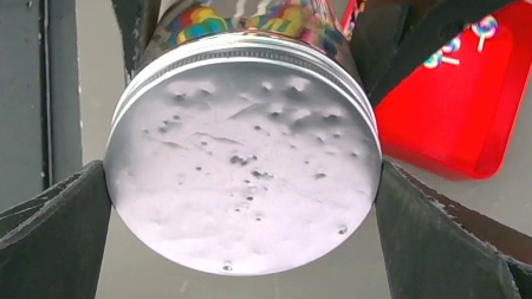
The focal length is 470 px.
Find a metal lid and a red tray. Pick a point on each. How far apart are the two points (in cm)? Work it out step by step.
Metal lid: pixel (242, 156), depth ≈ 13.5 cm
Red tray: pixel (448, 121), depth ≈ 48.4 cm
Difference across the image ≈ 20.5 cm
Depth difference = 48.4 - 13.5 = 34.9 cm
Total distance = sqrt(difference across the image^2 + depth difference^2) = sqrt(20.5^2 + 34.9^2) = 40.5 cm
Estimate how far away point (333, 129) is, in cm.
13.0
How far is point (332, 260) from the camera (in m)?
0.457
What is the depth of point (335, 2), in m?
0.511
